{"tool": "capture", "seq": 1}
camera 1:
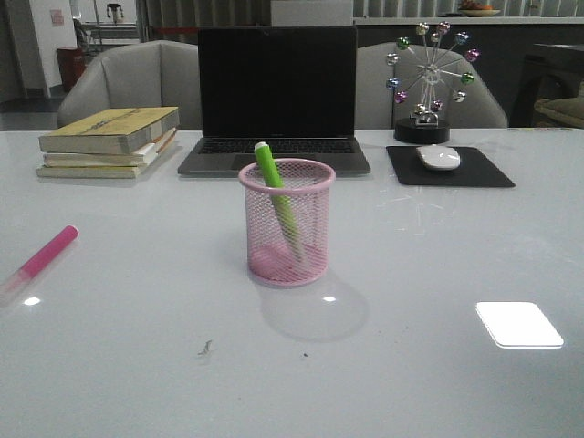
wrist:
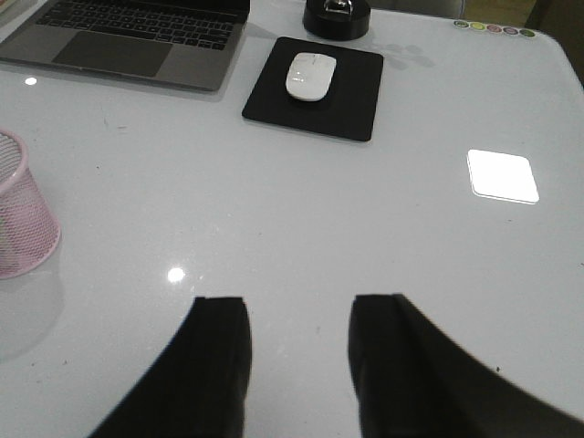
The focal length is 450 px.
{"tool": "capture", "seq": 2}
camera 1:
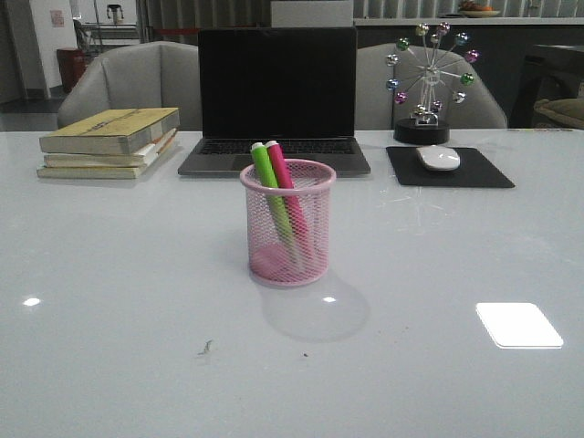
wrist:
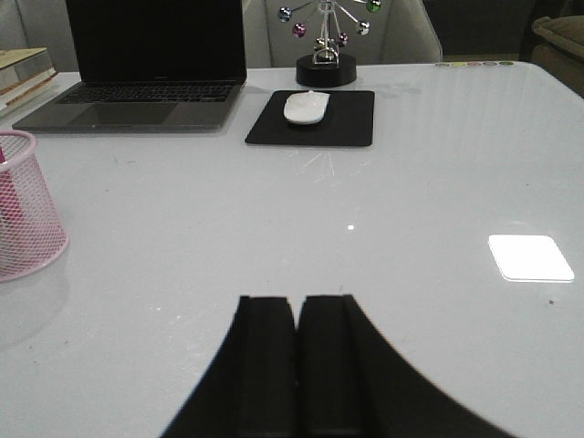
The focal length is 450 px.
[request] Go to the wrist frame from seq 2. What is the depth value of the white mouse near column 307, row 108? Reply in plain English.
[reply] Along the camera's viewing axis, the white mouse near column 307, row 108 is 61.9 centimeters out.
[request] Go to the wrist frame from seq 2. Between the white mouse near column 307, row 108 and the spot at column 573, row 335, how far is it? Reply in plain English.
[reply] The distance of the spot at column 573, row 335 from the white mouse near column 307, row 108 is about 42.1 centimeters.
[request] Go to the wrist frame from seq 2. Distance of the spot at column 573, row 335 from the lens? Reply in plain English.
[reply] The camera sees the spot at column 573, row 335 at a depth of 30.0 centimeters.
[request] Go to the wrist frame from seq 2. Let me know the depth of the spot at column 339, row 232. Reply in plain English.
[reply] The spot at column 339, row 232 sits 41.1 centimeters from the camera.
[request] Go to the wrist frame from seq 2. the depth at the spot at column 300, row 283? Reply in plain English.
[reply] The distance between the lens and the spot at column 300, row 283 is 35.5 centimeters.
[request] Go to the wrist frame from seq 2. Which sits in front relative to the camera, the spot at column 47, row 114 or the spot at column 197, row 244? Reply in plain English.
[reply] Comparing the spot at column 47, row 114 and the spot at column 197, row 244, the smaller distance from the camera belongs to the spot at column 197, row 244.
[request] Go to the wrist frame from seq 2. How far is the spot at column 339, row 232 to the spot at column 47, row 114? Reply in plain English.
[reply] The spot at column 339, row 232 and the spot at column 47, row 114 sit about 51.3 centimeters from each other.
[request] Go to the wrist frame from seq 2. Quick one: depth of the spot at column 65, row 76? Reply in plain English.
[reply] As far as I can tell, the spot at column 65, row 76 is 88.2 centimeters from the camera.
